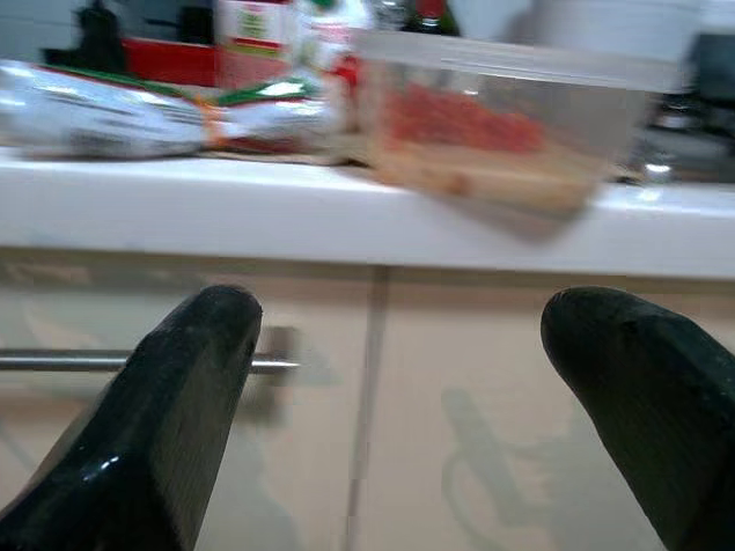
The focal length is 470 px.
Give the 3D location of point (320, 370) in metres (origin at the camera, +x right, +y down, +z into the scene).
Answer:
(-0.027, 0.054, 0.267)

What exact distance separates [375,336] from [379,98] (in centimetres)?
12.4

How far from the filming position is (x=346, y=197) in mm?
209

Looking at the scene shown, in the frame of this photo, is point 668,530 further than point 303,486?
No

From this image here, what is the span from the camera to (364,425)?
0.29 meters

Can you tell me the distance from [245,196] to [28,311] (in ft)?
0.42

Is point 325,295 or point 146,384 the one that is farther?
point 325,295

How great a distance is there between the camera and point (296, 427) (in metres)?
0.28

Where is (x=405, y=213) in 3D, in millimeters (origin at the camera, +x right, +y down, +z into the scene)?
(17, -28, 214)

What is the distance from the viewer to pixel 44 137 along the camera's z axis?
0.622ft

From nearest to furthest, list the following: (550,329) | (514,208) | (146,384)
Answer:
(146,384) → (550,329) → (514,208)

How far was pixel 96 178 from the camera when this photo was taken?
0.644ft

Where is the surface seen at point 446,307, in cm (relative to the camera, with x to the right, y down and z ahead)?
(4.3, 1.7, 25.7)

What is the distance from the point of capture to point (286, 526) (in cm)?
32.5

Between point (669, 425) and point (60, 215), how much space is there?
229mm

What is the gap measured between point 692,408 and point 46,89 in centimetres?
22.8

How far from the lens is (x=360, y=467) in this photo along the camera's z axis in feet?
1.00

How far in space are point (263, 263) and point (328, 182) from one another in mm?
54

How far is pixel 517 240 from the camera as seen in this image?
226 millimetres

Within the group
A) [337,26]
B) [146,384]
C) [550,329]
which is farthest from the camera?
[337,26]

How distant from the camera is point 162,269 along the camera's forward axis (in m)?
0.23

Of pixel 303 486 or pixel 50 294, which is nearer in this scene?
pixel 50 294

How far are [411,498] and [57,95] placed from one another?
308 mm
